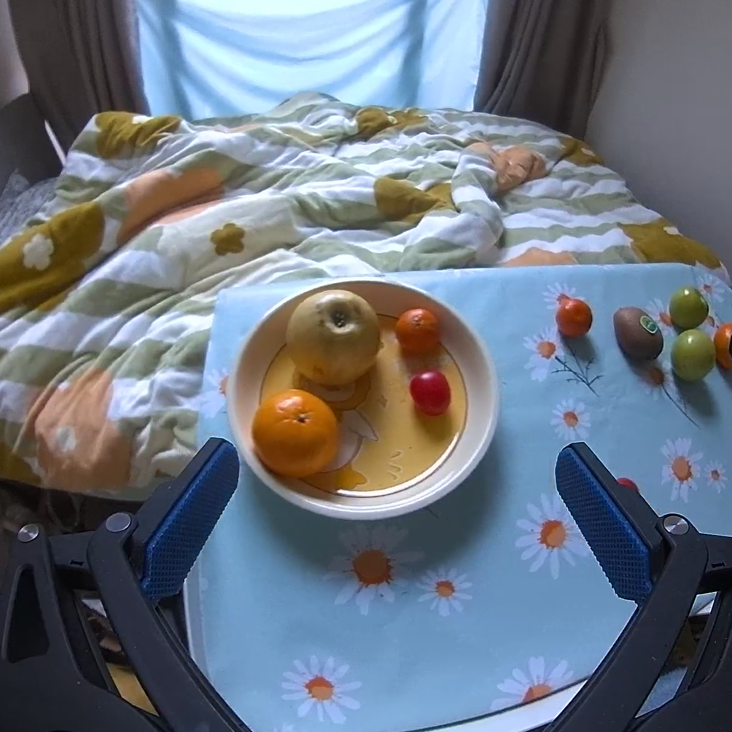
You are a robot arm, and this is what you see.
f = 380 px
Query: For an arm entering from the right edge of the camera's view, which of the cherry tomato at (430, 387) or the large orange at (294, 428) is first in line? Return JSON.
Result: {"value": "the cherry tomato"}
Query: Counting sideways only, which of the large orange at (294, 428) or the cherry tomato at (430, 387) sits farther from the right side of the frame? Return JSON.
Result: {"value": "the large orange"}
